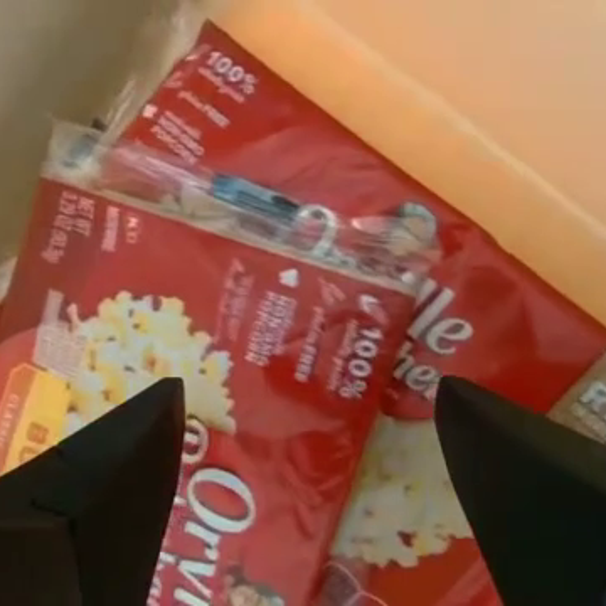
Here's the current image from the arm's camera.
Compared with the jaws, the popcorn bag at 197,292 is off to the left.
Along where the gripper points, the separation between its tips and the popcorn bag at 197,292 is three centimetres.
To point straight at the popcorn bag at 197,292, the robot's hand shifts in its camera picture up.
